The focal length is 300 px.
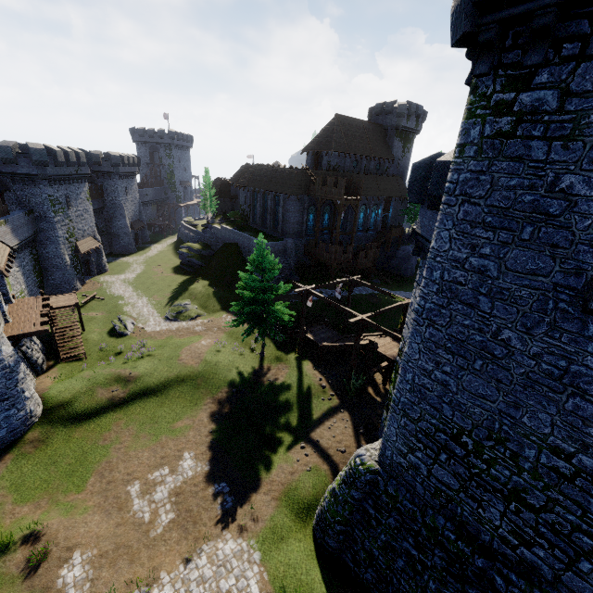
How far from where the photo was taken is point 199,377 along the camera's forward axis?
24.1 m

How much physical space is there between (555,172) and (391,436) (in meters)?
9.45

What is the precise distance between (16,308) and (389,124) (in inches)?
2216

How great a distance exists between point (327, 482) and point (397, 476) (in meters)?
6.91

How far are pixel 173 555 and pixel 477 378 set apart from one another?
14797mm

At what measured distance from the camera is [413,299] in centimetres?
1574

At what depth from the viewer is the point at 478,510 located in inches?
351

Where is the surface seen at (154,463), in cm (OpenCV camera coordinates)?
(-837, 984, 1745)

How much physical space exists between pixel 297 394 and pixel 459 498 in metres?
14.3

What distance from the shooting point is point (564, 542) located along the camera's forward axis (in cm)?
730

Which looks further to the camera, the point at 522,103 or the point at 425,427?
the point at 425,427

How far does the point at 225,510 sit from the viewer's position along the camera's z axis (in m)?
15.0

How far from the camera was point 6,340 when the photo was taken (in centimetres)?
1719

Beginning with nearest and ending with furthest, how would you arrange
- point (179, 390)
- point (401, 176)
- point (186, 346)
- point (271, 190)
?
1. point (179, 390)
2. point (186, 346)
3. point (271, 190)
4. point (401, 176)

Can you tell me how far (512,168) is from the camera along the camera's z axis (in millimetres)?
6730

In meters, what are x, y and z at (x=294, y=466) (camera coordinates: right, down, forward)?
(-0.14, 9.95, 17.36)

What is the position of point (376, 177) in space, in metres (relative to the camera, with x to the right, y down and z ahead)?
(13.43, -19.95, 49.69)

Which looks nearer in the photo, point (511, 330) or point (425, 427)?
point (511, 330)

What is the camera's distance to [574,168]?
5.94 metres

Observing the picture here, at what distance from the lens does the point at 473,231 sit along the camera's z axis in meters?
7.62

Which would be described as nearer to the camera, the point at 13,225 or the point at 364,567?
the point at 364,567

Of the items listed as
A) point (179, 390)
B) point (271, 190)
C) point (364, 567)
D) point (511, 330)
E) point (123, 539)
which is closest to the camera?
point (511, 330)

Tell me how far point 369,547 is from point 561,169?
14.3 m
